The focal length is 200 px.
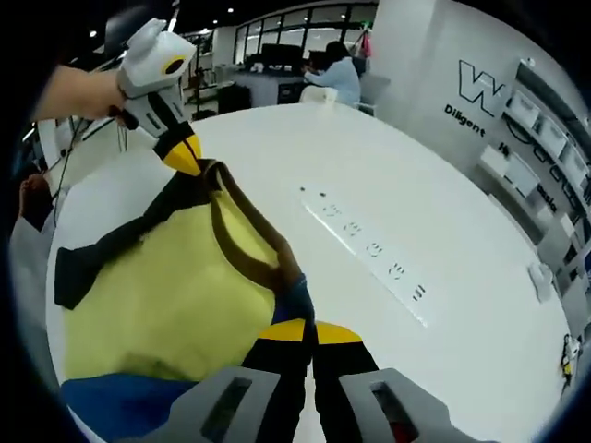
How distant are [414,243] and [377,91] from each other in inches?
76.47

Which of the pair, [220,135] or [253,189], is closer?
[253,189]

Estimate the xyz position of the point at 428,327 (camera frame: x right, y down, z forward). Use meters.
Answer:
(0.145, 0.115, 0.180)

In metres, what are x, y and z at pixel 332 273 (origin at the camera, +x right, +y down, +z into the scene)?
(0.030, 0.048, 0.216)

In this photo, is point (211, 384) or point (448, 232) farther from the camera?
point (448, 232)

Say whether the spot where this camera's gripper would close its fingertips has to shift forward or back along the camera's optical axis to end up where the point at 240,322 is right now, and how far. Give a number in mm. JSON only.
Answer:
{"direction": "forward", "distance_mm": 34}

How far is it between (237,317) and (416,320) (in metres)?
0.195

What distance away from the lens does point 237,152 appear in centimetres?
35.8

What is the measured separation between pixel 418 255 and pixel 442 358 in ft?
0.499

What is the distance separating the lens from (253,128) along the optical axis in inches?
17.55

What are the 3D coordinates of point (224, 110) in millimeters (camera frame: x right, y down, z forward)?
(-1111, -1654, 2128)

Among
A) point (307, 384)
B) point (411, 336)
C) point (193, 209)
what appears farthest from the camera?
point (193, 209)

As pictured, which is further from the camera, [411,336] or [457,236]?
[457,236]

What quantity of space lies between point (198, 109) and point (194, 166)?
335.0 cm

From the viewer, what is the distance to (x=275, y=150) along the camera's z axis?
1.235 feet

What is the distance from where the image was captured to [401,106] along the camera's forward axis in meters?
1.729

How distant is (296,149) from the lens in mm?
392

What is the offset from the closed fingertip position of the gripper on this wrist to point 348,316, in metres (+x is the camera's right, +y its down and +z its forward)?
(0.032, 0.032, 0.058)

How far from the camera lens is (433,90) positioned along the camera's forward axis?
1386mm

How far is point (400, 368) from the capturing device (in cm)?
14.9

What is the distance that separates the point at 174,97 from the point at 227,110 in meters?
2.621

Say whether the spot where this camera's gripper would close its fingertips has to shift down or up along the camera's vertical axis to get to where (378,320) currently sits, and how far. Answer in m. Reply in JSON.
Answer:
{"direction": "down", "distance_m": 0.040}

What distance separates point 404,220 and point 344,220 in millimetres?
110

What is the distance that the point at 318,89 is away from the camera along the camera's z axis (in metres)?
1.476

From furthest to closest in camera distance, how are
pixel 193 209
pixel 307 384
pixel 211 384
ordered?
pixel 193 209 → pixel 307 384 → pixel 211 384

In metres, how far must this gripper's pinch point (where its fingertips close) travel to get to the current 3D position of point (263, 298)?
0.073

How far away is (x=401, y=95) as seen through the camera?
162.8 cm
